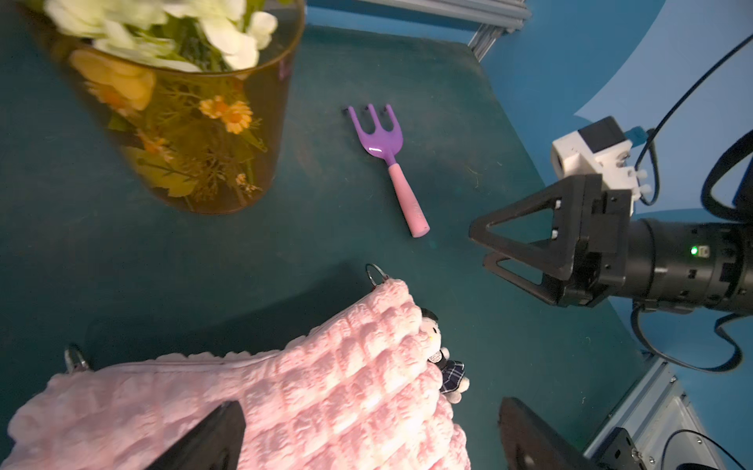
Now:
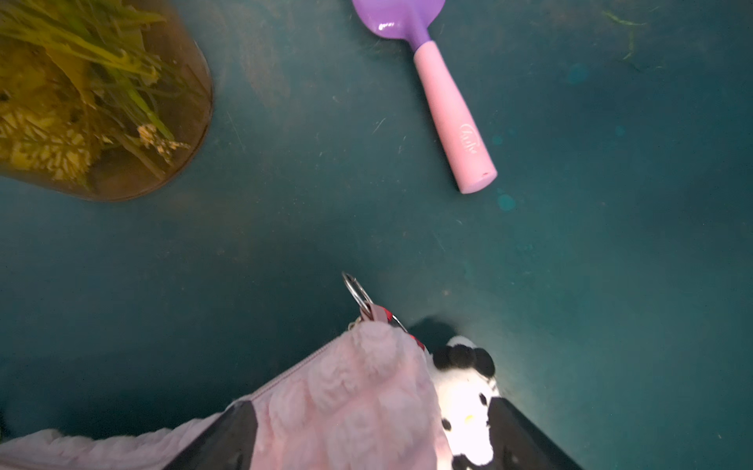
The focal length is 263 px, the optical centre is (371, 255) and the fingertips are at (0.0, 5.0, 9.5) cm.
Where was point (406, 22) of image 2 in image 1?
[385, 152]
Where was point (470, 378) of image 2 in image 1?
[427, 317]
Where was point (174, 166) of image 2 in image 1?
[252, 200]
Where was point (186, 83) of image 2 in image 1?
[269, 157]
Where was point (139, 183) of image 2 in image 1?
[231, 205]
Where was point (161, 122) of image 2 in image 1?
[252, 174]
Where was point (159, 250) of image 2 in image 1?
[234, 249]
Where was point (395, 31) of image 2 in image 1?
[379, 154]
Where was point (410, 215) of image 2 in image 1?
[387, 245]
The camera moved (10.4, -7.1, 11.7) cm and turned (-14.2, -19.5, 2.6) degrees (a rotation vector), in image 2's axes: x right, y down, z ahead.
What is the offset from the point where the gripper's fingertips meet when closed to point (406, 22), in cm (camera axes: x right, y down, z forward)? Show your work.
In image 1: (385, 152)
Lens distortion: small
Without the rotation = (385, 152) rotated by (14.2, 19.5, -2.6) degrees = (483, 50)
Shift in x = 483 − 406 = 77 px
Pixels from centre = 483 − 371 = 112 px
Depth = (focal length × move right − pixels from centre × move ahead) / shift = (263 × 10.4 − 112 × 11.7) / 77 = (2735.2 − 1310.4) / 77 = 1424.8 / 77 = 18.5 cm
Right of the camera ≈ 2.5 cm
Down from the camera ≈ -15.3 cm
Offset = (right, down, depth) − fingertips = (2.5, -15.3, 18.5) − (0.0, 5.0, 9.5) = (2.5, -20.3, 9.0) cm
If I closed now, would that point be between the fingertips? no
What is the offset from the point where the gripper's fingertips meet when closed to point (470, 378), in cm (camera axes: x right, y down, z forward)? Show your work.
In image 1: (427, 317)
Lens distortion: small
Without the rotation = (427, 317) rotated by (14.2, 19.5, -2.6) degrees = (531, 249)
Shift in y = 249 − 378 = -129 px
Pixels from centre = 249 − 255 = -6 px
Depth = (focal length × move down − pixels from centre × move ahead) / shift = (263 × (-7.1) − (-6) × 11.7) / (-129) = (-1867.3 − (-70.2)) / (-129) = -1797.1 / (-129) = 13.9 cm
Right of the camera ≈ 5.2 cm
Down from the camera ≈ 6.1 cm
Offset = (right, down, depth) − fingertips = (5.2, 6.1, 13.9) − (0.0, 5.0, 9.5) = (5.2, 1.1, 4.4) cm
If I closed now, would that point be between the fingertips? no
